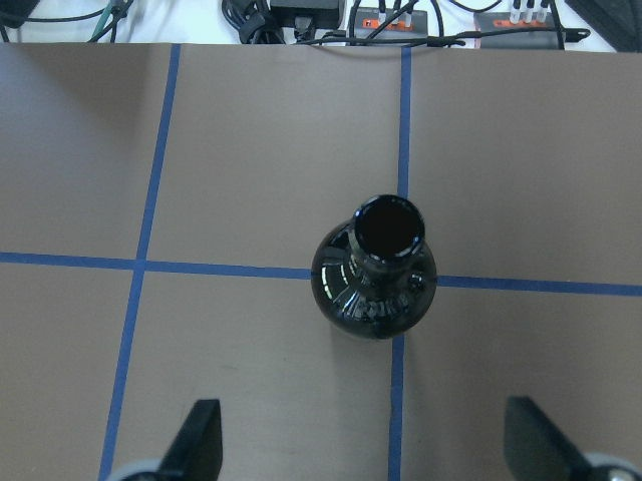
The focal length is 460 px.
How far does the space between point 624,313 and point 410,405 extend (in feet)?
0.659

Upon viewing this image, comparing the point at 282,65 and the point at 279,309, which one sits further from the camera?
the point at 282,65

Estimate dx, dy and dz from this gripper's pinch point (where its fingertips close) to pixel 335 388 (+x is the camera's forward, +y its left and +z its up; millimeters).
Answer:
(234, 3, -68)

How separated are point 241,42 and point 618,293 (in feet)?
1.596

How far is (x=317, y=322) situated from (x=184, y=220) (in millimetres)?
160

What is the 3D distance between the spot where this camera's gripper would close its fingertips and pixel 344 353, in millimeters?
245

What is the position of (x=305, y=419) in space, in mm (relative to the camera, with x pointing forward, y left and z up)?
(389, 17, -151)

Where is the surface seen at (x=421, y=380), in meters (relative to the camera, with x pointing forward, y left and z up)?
(0.393, -0.082, -0.119)

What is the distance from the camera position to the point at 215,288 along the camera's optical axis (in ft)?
1.386

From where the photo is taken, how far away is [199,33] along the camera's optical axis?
0.573 metres

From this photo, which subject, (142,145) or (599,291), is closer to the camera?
(599,291)

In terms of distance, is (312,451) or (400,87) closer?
(312,451)

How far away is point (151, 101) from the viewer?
0.475 m

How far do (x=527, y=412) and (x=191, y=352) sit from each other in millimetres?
331

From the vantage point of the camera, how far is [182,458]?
0.366ft

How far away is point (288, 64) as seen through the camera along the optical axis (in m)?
0.478

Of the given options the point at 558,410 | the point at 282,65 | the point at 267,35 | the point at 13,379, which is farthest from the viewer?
the point at 267,35

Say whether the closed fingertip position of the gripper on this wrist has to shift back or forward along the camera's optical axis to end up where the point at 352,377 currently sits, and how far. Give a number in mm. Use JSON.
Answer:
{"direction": "forward", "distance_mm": 236}

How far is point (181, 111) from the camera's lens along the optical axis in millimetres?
471

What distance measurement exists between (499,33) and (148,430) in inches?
20.40

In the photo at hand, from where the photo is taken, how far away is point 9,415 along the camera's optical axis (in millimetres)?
402

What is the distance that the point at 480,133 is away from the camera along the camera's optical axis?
0.447m

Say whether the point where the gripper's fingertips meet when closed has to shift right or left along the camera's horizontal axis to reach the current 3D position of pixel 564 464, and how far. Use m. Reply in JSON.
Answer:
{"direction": "right", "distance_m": 0.045}

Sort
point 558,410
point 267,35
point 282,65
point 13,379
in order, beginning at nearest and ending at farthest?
point 558,410 < point 13,379 < point 282,65 < point 267,35

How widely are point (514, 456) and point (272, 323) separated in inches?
11.49

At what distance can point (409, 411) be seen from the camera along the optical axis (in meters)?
0.387

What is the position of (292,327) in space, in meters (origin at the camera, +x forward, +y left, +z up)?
(0.409, 0.029, -0.077)
